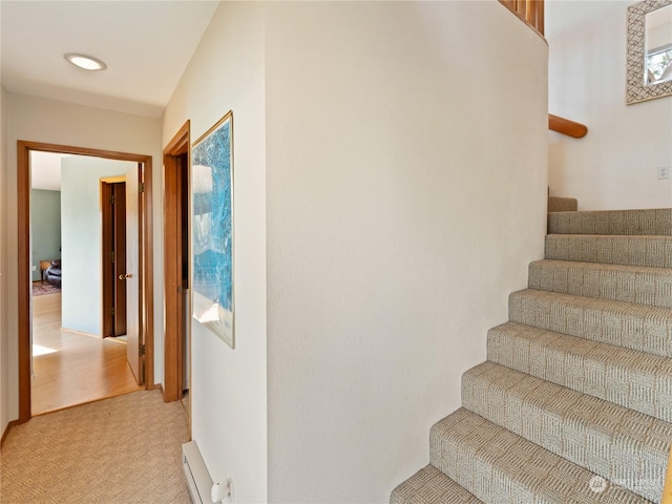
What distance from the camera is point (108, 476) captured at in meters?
1.87

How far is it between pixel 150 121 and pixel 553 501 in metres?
3.32

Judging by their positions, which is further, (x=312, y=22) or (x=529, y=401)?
(x=529, y=401)

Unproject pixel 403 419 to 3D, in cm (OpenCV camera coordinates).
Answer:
(28, 70, 143)

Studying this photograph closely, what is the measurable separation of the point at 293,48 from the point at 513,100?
1493 mm

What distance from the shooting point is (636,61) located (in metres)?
2.87

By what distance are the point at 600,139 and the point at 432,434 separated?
10.3ft

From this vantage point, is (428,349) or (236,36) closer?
(236,36)

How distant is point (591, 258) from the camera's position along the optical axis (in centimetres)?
203

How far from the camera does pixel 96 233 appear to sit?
4.36 m

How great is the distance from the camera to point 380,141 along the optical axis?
4.24 feet

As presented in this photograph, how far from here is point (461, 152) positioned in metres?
1.63

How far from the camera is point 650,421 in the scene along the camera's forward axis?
1.24 metres

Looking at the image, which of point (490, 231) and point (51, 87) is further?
point (51, 87)

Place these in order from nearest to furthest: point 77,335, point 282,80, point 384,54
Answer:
point 282,80 < point 384,54 < point 77,335

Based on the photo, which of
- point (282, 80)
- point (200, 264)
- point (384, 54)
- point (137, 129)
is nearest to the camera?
point (282, 80)

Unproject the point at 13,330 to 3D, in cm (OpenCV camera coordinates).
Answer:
(-217, 53, 229)

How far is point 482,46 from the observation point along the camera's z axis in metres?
1.76

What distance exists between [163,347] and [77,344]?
2112 millimetres

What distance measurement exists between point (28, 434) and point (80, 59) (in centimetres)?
237

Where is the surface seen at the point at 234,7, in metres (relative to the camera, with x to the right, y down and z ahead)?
(-0.37, -0.90, 1.25)

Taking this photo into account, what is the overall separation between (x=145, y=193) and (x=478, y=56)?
2.59 metres

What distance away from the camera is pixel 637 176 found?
288cm
